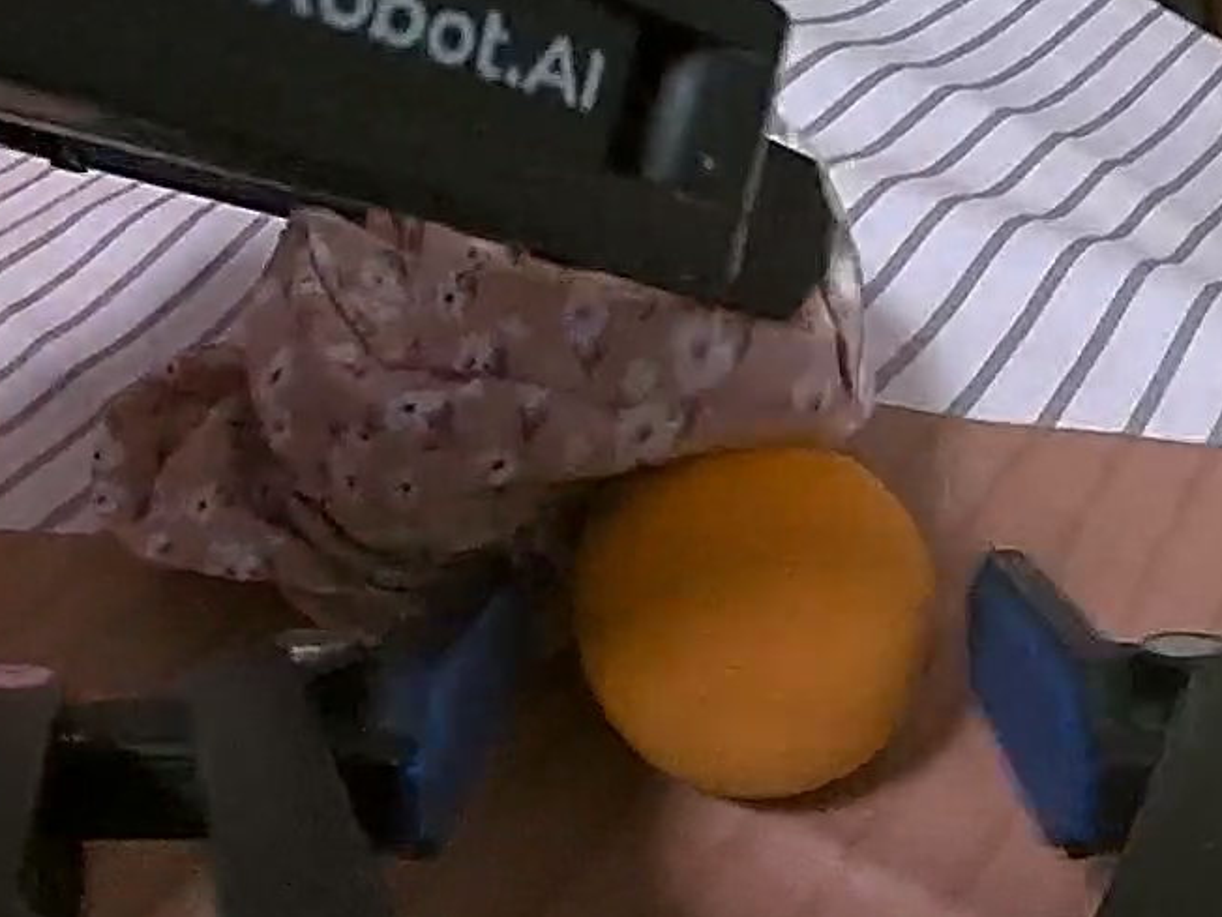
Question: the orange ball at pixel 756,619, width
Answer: ~1.6 in

